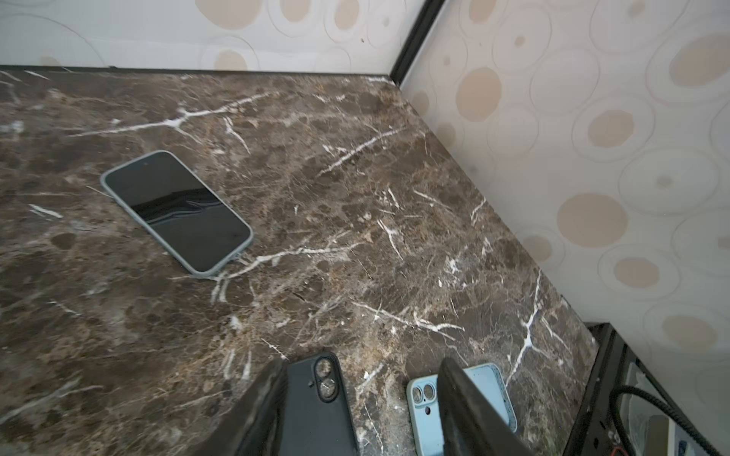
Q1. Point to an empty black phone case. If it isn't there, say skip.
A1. x=316, y=403

